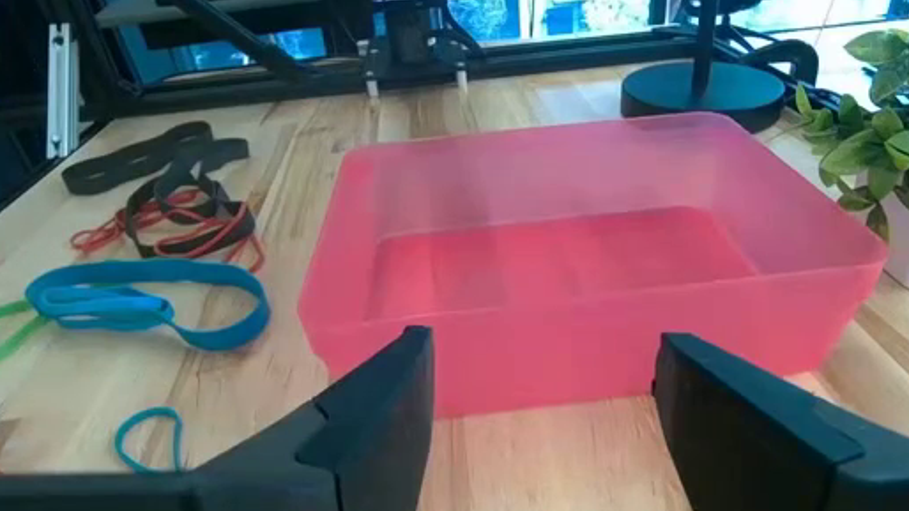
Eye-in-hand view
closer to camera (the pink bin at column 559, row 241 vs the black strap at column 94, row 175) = pink bin
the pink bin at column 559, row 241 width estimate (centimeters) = 25
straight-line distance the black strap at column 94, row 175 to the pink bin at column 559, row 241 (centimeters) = 44
